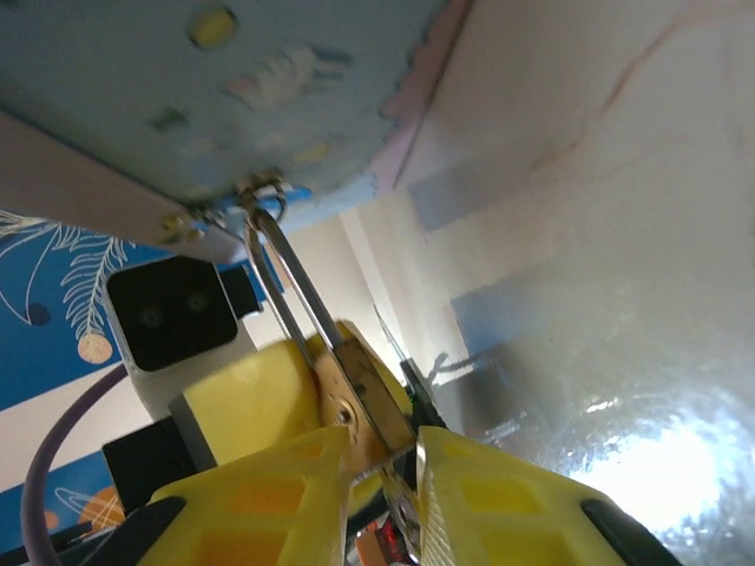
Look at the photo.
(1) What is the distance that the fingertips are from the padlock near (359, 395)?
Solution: 1.2 centimetres
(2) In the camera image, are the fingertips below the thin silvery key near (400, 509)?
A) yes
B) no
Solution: B)
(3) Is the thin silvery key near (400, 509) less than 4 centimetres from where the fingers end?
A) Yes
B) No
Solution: A)
